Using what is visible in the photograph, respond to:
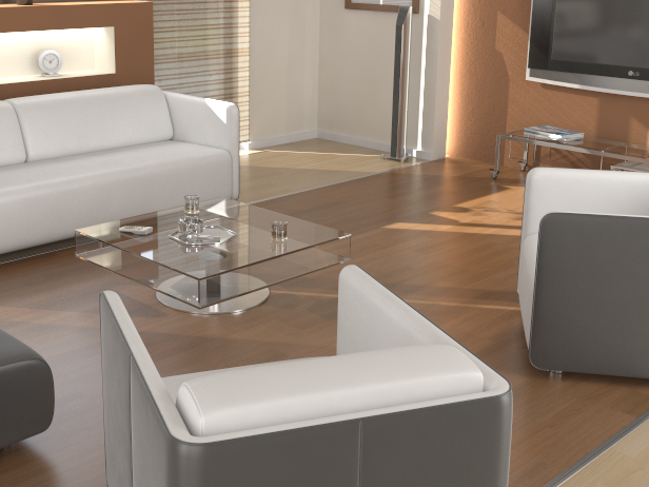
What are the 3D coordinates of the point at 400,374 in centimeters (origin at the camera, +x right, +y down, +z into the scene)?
(16, 27, 198)

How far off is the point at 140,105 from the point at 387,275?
2.10 metres

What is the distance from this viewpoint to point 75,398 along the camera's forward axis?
10.9ft

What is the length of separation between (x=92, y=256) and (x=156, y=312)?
432 millimetres

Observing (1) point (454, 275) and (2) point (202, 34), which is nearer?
(1) point (454, 275)

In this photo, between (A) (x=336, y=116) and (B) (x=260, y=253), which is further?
(A) (x=336, y=116)

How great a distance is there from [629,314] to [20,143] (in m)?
3.40

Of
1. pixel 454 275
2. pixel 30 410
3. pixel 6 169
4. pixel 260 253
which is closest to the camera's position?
pixel 30 410

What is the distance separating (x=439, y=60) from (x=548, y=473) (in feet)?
15.0

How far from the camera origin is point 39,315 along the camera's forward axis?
159 inches

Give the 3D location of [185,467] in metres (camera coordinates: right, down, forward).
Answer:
(-0.26, 0.42, 1.77)

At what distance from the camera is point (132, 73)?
6361mm

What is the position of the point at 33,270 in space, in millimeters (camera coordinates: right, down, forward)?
(-1448, 134, 4595)

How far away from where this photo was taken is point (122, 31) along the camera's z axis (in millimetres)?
6225

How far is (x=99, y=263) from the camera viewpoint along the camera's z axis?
4.18 metres

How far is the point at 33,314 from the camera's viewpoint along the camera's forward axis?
405cm

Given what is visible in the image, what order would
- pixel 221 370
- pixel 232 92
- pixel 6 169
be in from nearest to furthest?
1. pixel 221 370
2. pixel 6 169
3. pixel 232 92

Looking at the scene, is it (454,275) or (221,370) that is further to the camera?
(454,275)

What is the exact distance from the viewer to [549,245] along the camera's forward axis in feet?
11.2

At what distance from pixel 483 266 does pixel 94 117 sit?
8.06 feet

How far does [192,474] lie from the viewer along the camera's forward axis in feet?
5.81

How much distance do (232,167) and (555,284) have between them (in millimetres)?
2675

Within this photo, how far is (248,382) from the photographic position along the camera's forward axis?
1.91m
